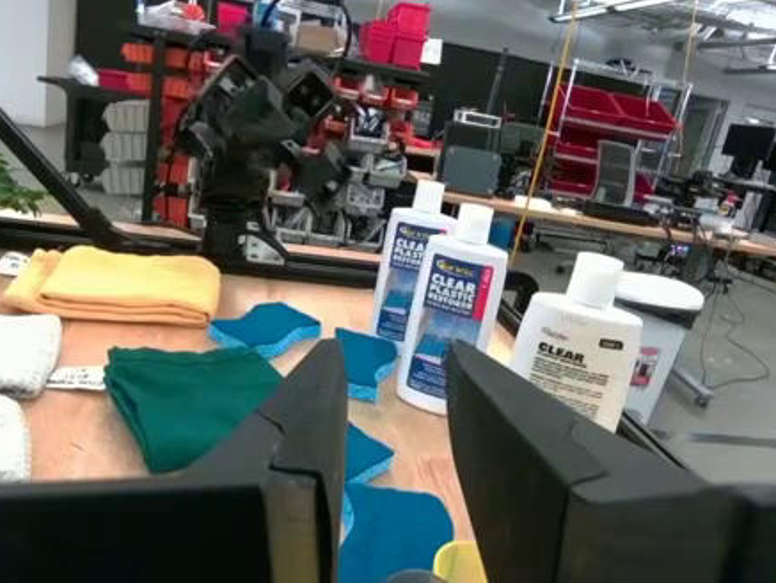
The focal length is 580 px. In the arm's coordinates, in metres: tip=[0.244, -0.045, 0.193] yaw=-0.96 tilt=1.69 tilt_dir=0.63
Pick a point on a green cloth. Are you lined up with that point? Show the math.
Green cloth: pixel (185, 395)
Spot straight below the gripper: below the image
Error right in the image ≈ -0.099 m
Error up in the image ≈ 0.281 m
Image right, in the arm's axes = (cos(yaw), sin(yaw)) = (cos(-0.96), sin(-0.96)) = (0.574, -0.819)
Image up, in the arm's axes = (-sin(yaw), cos(yaw)) = (0.819, 0.574)
Move = error right × image right + error up × image up = -0.099 × (0.574, -0.819) + 0.281 × (0.819, 0.574) = (0.173, 0.242) m
Target = tip + move = (0.244, -0.045) + (0.173, 0.242) = (0.417, 0.197) m
Length of the move = √(0.173² + 0.242²) = 0.297 m
Lined up (within 0.02 m)? 0.297 ≥ 0.02, so no
